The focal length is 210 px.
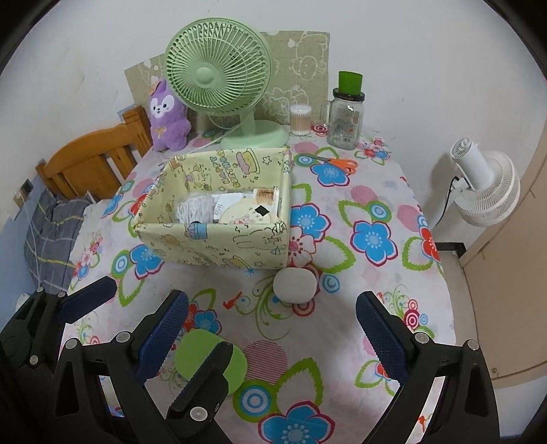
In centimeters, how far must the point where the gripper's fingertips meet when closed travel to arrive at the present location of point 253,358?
14.6

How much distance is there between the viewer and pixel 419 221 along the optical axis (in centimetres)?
31.8

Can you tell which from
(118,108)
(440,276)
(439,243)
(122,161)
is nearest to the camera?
(440,276)

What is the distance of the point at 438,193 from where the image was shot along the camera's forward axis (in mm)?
681

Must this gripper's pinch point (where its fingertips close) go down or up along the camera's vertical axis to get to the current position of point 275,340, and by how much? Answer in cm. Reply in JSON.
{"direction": "down", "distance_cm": 9.2}

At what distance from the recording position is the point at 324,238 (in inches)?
12.29

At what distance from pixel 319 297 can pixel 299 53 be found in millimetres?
550

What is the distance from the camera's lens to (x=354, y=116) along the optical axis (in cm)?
38.0

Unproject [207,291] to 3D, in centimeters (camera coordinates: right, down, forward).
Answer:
(-9.0, 8.0, 27.5)

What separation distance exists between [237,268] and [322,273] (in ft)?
0.39

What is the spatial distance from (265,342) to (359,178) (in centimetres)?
34.5

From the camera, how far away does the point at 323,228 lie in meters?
0.32

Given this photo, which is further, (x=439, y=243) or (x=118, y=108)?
(x=439, y=243)

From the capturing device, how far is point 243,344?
23.1cm

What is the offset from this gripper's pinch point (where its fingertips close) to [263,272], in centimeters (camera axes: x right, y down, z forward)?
(-1.4, 1.6, 16.0)

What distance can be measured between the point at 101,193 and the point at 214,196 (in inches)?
33.14

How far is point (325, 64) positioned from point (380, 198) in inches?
14.84

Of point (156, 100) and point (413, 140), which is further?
point (413, 140)

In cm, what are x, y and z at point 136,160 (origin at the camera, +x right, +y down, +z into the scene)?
(-52.9, -28.8, 66.6)

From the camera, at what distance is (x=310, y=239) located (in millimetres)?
314

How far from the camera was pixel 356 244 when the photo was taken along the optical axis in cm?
30.1

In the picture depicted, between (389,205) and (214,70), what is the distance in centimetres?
38.9

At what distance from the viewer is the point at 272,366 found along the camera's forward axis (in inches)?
8.36

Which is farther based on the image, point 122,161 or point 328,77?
point 122,161

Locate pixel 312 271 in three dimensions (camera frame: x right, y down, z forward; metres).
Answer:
(0.055, 0.051, 0.282)

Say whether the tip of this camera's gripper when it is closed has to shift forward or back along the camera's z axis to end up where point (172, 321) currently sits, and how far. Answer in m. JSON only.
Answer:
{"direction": "back", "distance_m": 0.041}

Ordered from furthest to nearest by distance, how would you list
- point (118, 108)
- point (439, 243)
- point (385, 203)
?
1. point (439, 243)
2. point (118, 108)
3. point (385, 203)
